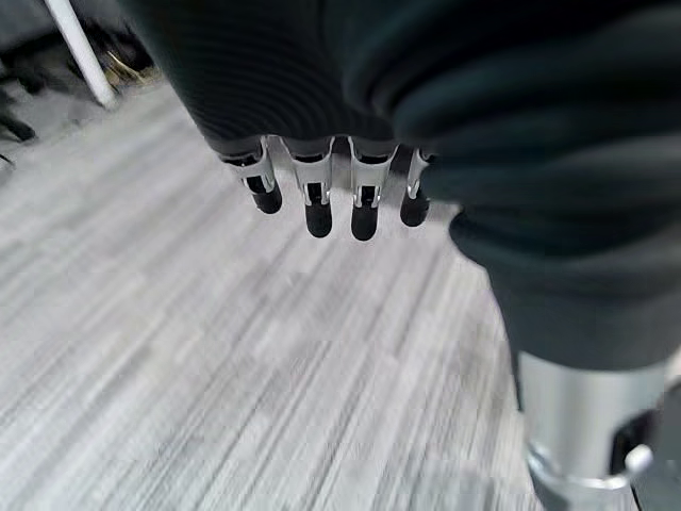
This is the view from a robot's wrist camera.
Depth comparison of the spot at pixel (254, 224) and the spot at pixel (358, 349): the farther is the spot at pixel (254, 224).
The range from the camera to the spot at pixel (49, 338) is 601 mm.
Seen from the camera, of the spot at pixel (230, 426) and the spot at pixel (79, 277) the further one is the spot at pixel (79, 277).
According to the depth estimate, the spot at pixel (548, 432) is 67 mm from the camera.
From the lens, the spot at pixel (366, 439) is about 543 mm away.
